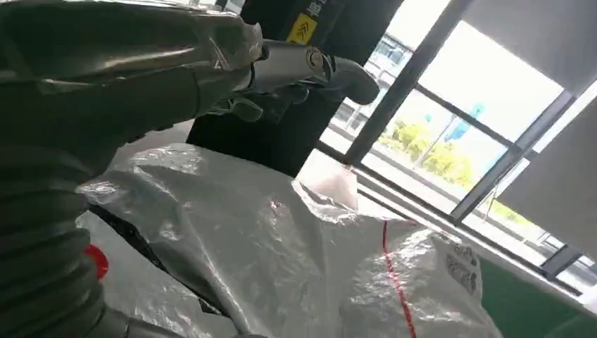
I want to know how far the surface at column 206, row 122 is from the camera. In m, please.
about 0.39 metres
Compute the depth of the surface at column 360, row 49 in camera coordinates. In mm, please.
about 337 millimetres
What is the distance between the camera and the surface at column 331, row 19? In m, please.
about 0.33 metres
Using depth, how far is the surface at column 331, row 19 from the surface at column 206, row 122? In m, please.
about 0.20 metres
